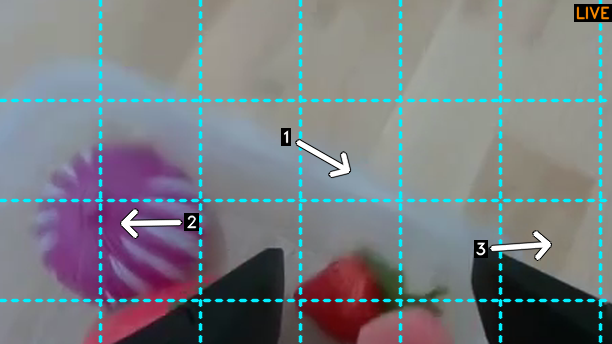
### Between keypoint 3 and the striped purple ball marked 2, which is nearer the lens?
The striped purple ball marked 2.

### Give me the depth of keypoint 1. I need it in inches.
7.4 inches.

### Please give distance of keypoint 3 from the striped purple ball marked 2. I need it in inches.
6.4 inches.

